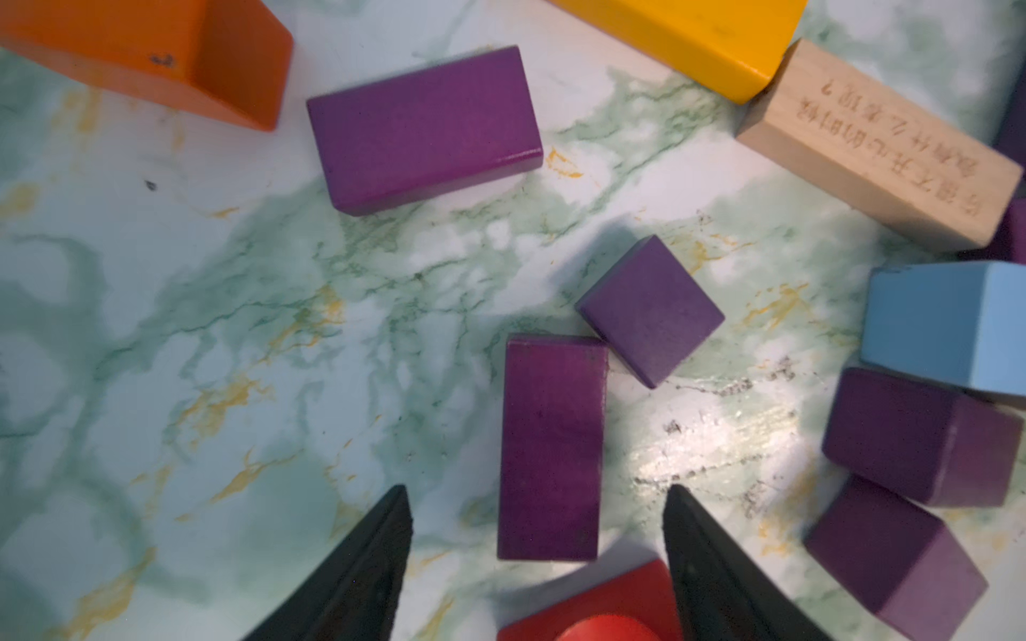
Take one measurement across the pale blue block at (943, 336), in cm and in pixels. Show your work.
Real span: about 3.0 cm
Edges: (943, 263), (943, 383)
Span in the image = 383 - 263 = 120 px
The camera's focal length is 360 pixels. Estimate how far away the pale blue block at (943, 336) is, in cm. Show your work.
Depth = focal length * real span / span in the image = 360 * 3.0 / 120 = 9.0 cm
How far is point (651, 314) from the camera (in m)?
0.102
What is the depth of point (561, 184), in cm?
11.4
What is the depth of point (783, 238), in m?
0.117
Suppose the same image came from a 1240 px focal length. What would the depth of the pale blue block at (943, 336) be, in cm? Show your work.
Depth = focal length * real span / span in the image = 1240 * 3.0 / 120 = 31.0 cm
